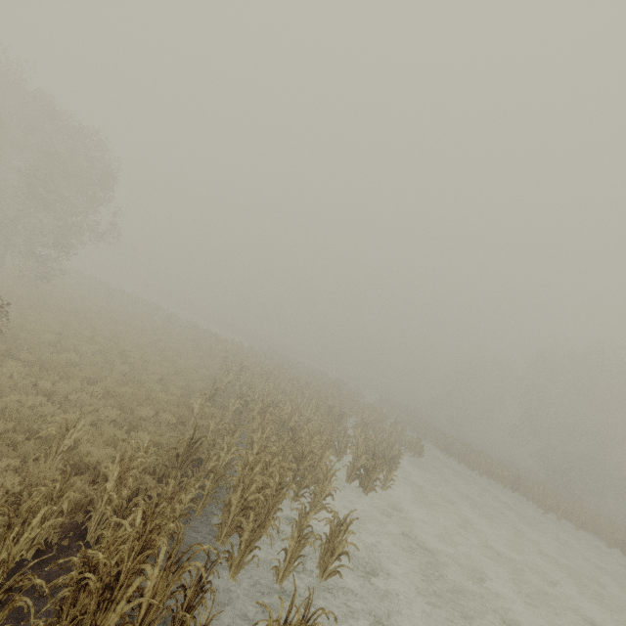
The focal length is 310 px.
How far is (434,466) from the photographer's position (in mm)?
24781

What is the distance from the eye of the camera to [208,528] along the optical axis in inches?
293

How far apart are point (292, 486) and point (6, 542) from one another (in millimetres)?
5305

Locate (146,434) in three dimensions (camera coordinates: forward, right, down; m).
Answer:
(9.05, -4.82, 3.52)

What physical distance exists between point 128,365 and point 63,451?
9.47 meters

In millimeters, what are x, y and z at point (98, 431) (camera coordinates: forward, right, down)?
(8578, -5884, 3257)

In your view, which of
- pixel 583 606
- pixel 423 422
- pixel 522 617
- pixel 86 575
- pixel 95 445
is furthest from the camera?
pixel 423 422

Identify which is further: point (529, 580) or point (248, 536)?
point (529, 580)

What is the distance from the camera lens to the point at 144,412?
10516mm

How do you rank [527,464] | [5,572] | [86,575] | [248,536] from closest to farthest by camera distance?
[5,572] → [86,575] → [248,536] → [527,464]

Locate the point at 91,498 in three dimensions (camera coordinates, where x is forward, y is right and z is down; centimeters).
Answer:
(648, -459, 384)

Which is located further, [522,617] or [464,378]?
[464,378]

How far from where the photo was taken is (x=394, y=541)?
1097 cm

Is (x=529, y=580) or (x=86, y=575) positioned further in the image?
(x=529, y=580)

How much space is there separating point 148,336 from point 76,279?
1933 cm

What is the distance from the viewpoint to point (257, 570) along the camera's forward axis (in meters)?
6.91

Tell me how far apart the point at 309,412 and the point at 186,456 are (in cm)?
978

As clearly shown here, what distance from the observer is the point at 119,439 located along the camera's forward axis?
27.8 ft

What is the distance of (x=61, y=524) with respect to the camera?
19.0ft
